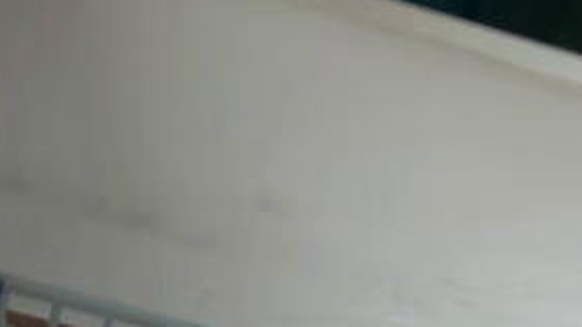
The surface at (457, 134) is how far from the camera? around 24.1 in
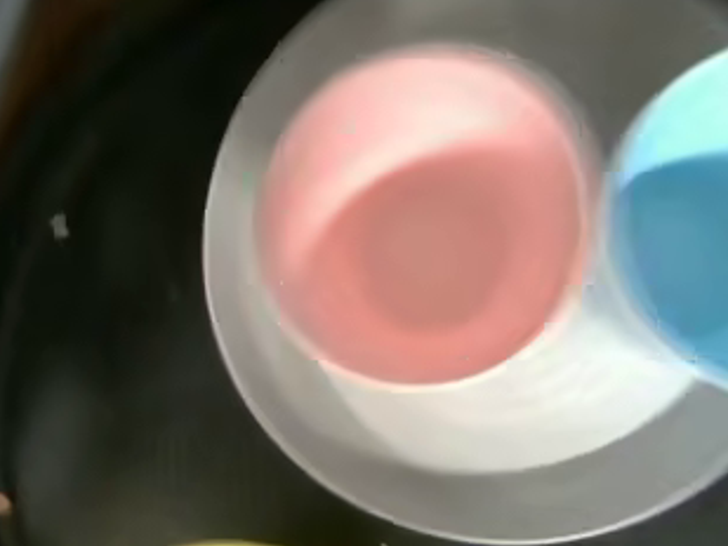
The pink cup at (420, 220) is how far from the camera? around 10.0 in
